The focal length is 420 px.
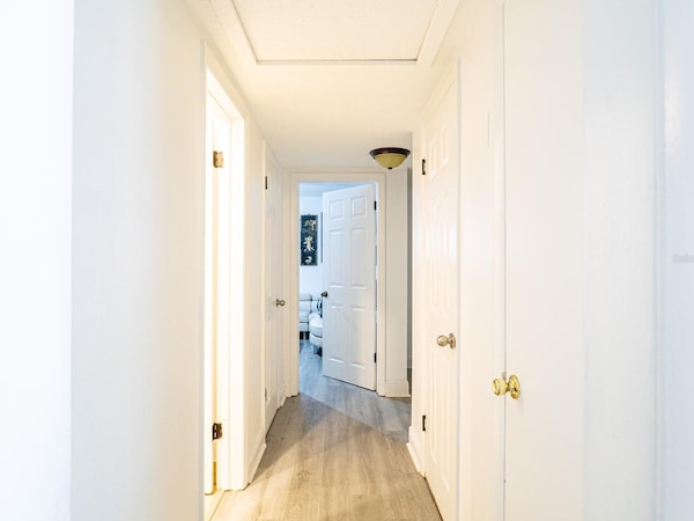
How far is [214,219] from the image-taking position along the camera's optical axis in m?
2.36

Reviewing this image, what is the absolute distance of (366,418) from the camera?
348cm

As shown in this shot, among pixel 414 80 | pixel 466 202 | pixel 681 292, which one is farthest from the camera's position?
pixel 414 80

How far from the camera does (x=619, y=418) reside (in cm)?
78

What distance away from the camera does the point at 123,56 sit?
101 centimetres

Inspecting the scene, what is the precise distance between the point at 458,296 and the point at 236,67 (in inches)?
57.2

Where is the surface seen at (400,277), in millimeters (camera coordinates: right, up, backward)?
(533, -165, -4190)

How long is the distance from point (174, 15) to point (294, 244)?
279 cm

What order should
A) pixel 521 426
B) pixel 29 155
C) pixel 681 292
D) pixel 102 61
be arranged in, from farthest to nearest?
1. pixel 521 426
2. pixel 102 61
3. pixel 681 292
4. pixel 29 155

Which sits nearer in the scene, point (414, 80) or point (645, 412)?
point (645, 412)

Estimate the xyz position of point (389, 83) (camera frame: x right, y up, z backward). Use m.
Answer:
(0.21, 0.89, -2.14)

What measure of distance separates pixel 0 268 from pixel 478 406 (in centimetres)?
148

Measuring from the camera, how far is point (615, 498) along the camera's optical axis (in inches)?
30.8

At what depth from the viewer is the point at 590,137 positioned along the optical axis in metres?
0.81

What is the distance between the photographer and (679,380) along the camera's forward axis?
70 centimetres

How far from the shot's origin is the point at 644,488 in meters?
0.76

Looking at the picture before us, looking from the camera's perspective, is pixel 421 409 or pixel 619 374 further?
pixel 421 409

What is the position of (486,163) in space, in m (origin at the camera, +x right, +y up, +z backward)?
(0.48, 0.33, -1.45)

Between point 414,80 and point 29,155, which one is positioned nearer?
point 29,155

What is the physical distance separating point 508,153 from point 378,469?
6.96ft

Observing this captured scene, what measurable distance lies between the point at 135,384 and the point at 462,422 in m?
1.27

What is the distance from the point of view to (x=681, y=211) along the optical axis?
27.2 inches

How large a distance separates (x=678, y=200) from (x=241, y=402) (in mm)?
2149
